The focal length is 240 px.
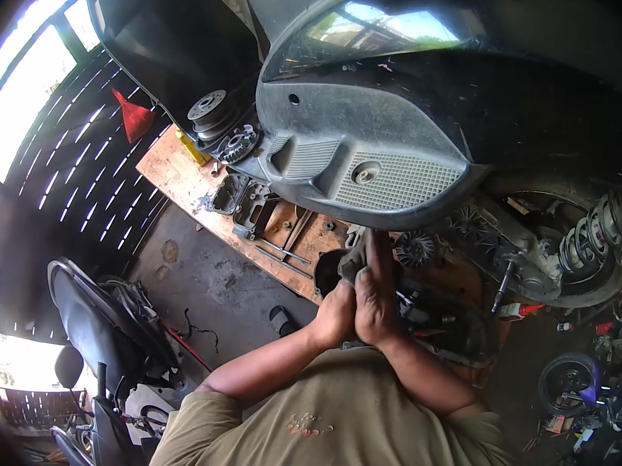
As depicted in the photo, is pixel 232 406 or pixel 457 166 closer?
pixel 457 166

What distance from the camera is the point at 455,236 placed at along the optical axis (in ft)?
1.359

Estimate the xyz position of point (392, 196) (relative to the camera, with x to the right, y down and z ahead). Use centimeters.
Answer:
(6.6, -2.9, 18.5)

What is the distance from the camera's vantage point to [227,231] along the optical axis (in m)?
0.703

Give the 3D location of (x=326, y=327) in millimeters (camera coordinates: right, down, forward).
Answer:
(19, 119, 285)

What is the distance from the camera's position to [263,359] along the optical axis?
0.306 meters

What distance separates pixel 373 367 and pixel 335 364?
2.45 inches

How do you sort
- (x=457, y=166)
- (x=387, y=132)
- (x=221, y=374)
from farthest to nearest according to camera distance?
(x=221, y=374), (x=387, y=132), (x=457, y=166)

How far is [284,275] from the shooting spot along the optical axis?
64.1 centimetres

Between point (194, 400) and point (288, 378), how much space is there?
0.146 meters

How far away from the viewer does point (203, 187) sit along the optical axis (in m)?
0.794

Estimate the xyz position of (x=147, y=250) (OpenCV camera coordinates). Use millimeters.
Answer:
(-1259, 130, 1532)

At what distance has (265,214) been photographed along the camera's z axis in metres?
0.709

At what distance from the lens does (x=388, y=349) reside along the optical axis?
0.927ft

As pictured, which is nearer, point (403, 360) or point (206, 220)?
point (403, 360)

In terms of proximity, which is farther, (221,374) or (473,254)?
(473,254)

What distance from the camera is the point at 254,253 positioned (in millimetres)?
676

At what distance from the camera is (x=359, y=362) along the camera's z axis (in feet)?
1.140

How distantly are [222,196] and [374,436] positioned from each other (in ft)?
2.368

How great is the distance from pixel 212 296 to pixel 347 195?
1391 millimetres

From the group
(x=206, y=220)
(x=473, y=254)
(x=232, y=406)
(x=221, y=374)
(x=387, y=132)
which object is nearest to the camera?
(x=387, y=132)

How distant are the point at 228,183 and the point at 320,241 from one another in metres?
0.362

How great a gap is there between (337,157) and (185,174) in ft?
2.637
